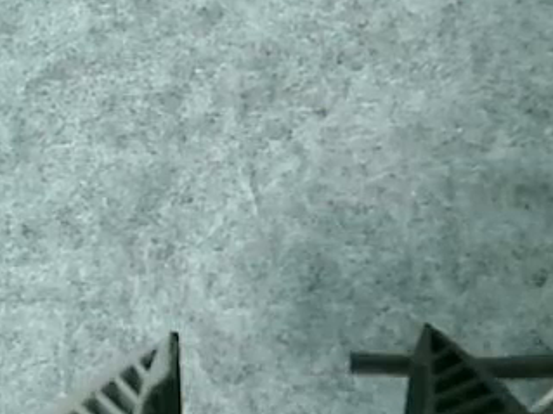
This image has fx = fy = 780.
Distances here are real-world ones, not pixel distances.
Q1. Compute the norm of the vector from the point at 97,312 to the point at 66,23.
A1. 6.2cm

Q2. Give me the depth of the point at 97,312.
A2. 15.9cm

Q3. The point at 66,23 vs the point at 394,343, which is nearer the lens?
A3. The point at 394,343

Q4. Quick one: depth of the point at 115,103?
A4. 16.4cm

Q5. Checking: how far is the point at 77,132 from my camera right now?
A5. 16.5cm

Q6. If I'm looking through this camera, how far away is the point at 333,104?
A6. 15.5cm

